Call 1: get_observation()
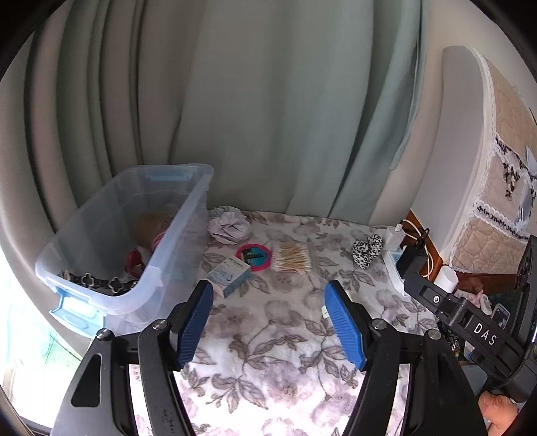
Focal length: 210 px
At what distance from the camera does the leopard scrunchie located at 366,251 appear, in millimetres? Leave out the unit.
390
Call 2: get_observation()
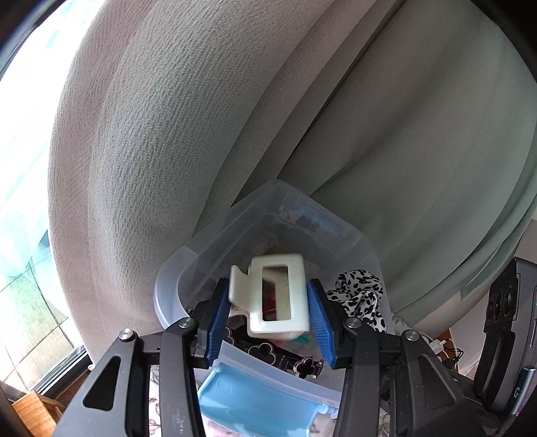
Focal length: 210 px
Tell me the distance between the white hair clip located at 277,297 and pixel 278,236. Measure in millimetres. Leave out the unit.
210
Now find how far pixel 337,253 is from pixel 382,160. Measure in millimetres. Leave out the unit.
169
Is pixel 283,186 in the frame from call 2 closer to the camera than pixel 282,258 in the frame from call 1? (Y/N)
Y
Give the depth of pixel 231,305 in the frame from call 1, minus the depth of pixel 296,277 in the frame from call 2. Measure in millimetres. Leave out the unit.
203
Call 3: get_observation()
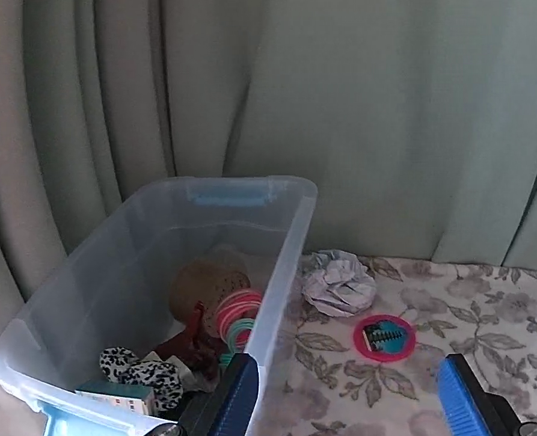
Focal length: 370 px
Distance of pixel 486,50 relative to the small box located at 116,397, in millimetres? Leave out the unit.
477
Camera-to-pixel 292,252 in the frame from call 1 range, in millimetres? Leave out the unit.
392
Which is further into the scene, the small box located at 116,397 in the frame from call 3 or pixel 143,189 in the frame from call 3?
pixel 143,189 in the frame from call 3
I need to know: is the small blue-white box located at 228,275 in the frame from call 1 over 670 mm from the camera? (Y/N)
N
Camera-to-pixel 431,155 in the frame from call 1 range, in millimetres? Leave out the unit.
360
